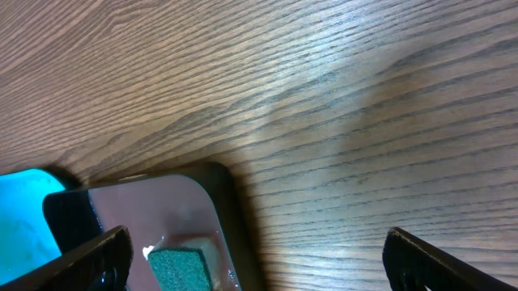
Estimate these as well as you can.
1. The distance from the gripper fingertips to the green sponge located at 179,265 is what in metres? Digits only.
0.143
